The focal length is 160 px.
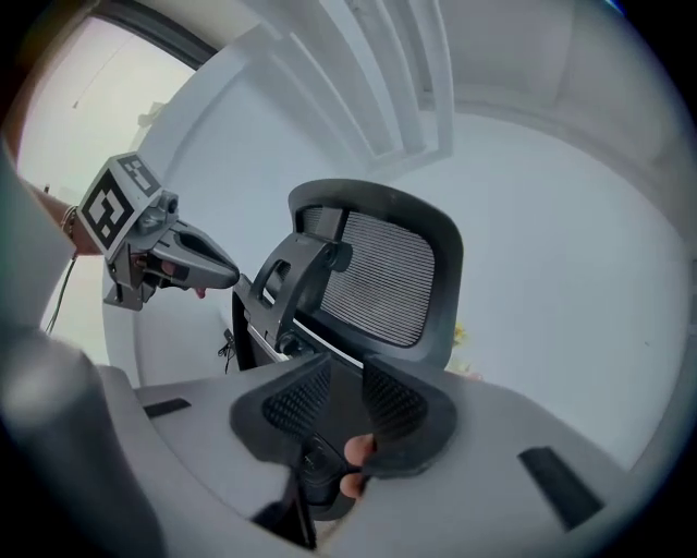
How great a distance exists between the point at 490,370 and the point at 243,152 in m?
1.283

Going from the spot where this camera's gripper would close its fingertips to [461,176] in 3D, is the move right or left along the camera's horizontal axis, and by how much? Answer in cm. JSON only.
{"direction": "right", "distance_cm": 60.7}

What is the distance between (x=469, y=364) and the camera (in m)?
0.588

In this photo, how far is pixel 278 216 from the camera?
0.615 meters

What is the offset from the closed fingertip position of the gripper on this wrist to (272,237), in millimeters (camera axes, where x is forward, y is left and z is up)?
(523, 309, 224)

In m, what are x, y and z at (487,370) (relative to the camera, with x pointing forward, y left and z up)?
(0.542, -0.604, -0.402)

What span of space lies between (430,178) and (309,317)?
3.185 ft

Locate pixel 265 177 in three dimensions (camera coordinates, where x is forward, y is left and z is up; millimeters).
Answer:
(511, 312, 374)

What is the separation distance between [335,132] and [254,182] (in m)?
0.482

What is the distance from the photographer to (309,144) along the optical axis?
1.912 feet

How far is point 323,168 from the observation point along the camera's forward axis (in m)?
0.695

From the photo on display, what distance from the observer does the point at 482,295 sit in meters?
0.606

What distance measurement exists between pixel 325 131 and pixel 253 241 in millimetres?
592

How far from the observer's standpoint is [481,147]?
2.159ft

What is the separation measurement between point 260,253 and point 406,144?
3.133 feet

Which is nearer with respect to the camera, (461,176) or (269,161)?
(269,161)

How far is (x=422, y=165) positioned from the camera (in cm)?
78.8

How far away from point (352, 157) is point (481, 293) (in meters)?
0.949

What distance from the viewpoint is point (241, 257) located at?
55.3 centimetres

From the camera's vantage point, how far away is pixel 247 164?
44.5 centimetres

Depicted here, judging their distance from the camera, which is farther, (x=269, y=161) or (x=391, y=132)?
(x=391, y=132)

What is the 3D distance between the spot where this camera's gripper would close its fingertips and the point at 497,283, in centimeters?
81.1

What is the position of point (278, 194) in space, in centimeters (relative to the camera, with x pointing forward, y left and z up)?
(58.0, 28.3, 33.3)
